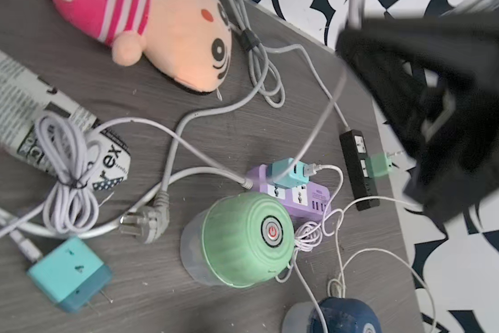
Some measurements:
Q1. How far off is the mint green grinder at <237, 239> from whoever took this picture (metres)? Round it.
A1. 0.27 metres.

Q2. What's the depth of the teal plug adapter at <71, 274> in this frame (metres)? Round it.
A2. 0.24 metres.

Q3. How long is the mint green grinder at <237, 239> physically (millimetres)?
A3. 120 millimetres.

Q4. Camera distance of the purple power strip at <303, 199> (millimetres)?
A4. 471 millimetres.

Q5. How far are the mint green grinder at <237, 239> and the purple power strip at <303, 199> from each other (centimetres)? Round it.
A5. 22 centimetres.

